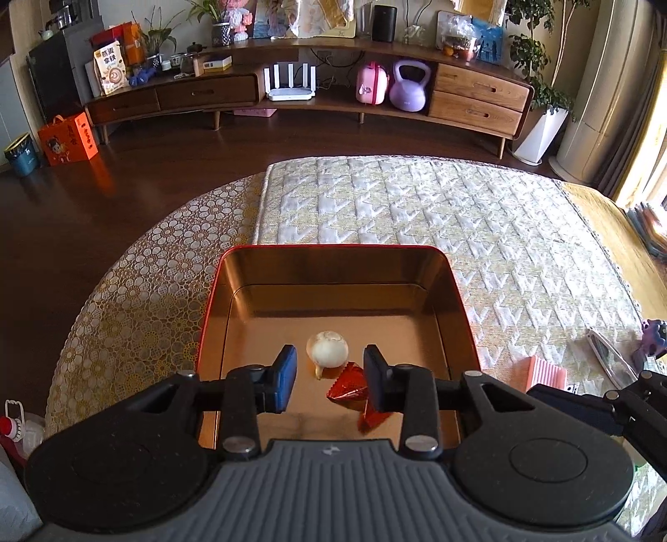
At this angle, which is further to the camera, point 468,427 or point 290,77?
point 290,77

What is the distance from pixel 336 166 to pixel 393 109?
118.5cm

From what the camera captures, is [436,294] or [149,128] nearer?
[436,294]

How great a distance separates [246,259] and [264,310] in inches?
2.02

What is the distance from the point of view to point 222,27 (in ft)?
3.573

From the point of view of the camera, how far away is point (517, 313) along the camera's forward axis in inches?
10.92

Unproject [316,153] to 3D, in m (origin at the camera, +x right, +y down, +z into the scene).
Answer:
(-0.063, -0.559, 1.333)

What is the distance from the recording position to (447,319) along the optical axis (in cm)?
23.5

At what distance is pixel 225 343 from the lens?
9.48 inches

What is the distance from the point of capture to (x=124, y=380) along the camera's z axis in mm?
224

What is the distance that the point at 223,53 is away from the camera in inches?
47.90

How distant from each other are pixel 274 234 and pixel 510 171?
41.0 centimetres

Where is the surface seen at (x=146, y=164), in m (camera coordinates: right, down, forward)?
(-0.921, -0.567, 1.302)

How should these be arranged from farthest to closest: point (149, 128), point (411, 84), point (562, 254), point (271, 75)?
point (149, 128) → point (271, 75) → point (411, 84) → point (562, 254)

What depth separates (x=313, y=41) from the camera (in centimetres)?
117.0

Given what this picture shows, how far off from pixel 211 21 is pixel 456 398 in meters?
1.754

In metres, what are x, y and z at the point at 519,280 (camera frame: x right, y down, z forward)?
(0.212, 0.003, 0.303)

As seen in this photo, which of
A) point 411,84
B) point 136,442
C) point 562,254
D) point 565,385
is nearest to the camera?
point 136,442

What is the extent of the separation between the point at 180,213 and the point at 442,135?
155.2 cm

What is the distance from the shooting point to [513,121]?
1.231m

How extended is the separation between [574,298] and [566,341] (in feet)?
0.232

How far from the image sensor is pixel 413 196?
377 mm

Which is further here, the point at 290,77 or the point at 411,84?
the point at 290,77
